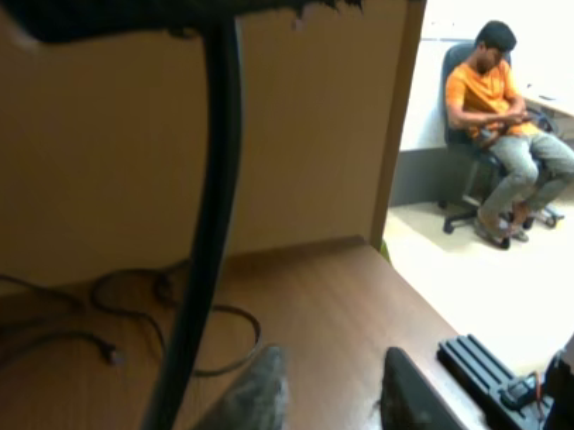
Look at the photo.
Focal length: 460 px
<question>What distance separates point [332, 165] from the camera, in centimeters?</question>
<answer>85.4 cm</answer>
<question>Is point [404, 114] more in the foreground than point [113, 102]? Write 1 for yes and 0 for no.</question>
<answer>0</answer>
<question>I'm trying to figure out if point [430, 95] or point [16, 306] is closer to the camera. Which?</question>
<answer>point [16, 306]</answer>
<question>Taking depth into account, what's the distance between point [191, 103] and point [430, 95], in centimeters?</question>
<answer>238.4 cm</answer>
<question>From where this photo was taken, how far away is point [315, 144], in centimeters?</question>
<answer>82.2 cm</answer>
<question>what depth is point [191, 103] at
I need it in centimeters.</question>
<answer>71.9 cm</answer>
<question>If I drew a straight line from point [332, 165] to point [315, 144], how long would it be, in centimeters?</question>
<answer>5.8 cm</answer>
